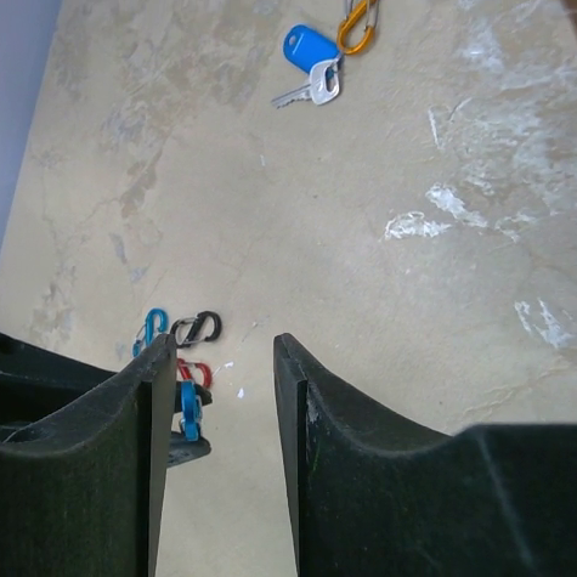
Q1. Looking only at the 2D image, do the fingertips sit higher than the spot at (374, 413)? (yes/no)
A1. Yes

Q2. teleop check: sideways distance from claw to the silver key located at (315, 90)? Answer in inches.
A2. 2 in to the right

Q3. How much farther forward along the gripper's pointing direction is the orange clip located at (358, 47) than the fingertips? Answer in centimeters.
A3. About 19 cm

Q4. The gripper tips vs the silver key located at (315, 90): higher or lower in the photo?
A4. Lower

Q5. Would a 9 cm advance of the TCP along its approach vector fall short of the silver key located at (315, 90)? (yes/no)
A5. Yes

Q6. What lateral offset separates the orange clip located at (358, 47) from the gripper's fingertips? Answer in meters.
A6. 0.08 m to the right

